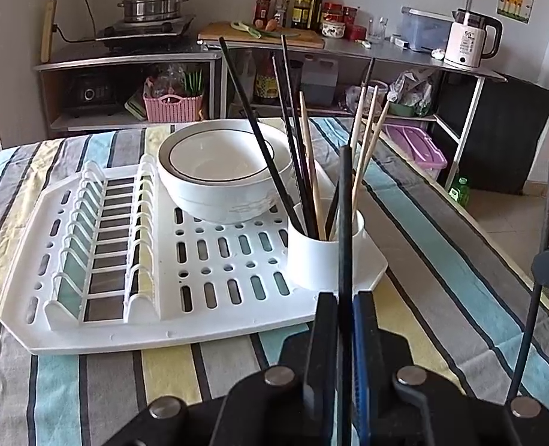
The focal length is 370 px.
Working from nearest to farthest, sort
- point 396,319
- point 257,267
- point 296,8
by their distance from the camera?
point 396,319 < point 257,267 < point 296,8

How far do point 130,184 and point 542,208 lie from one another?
2195 mm

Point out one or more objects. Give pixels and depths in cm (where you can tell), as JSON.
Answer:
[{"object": "white drying rack", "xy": [205, 311], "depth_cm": 31.7}, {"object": "black chopstick", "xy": [346, 215]}, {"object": "white holder cup", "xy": [326, 257], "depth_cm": 31.1}]

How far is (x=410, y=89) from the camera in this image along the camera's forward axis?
1578mm

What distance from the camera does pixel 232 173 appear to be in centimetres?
42.2

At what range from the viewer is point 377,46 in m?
1.333

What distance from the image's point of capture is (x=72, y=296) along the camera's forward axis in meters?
0.301

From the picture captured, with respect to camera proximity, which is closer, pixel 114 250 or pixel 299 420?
pixel 299 420

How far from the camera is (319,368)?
0.273ft

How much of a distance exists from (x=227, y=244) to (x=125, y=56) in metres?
1.023

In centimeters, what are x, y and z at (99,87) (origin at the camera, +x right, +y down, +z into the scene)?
(-72.1, -51.8, 128.5)

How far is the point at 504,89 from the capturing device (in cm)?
150.0

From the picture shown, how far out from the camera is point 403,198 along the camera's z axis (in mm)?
487

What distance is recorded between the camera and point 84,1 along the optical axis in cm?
127.4

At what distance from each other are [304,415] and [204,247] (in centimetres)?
32.7

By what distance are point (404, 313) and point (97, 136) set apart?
0.555 meters

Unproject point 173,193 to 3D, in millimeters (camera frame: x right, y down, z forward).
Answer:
(-105, -29, 370)

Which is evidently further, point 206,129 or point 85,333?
point 206,129
